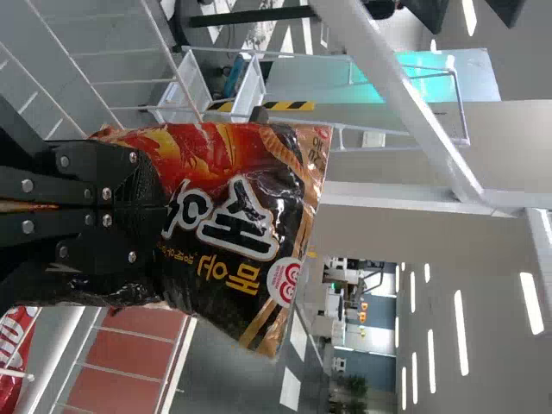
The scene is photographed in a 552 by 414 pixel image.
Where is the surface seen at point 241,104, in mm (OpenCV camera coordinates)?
(-211, -546, 1848)

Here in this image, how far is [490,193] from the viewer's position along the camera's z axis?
260mm

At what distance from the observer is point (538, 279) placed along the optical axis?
0.741 feet

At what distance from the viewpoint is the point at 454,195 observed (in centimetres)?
26.4

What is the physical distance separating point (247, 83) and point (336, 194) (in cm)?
176.3

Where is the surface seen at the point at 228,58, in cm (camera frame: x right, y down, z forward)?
(-41.4, -117.9, 271.2)

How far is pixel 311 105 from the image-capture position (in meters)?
2.167

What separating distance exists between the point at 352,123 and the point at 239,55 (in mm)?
1251

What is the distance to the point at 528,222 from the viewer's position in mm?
246

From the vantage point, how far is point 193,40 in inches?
87.17

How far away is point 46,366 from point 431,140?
32.2 centimetres

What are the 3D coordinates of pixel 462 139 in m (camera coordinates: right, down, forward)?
(0.801, -0.289, 1.480)

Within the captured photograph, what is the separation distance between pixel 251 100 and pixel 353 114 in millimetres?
609

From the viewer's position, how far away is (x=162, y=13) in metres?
1.925

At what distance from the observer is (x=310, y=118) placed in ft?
6.918

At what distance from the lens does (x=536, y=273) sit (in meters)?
0.231

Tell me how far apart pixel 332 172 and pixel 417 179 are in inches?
16.73
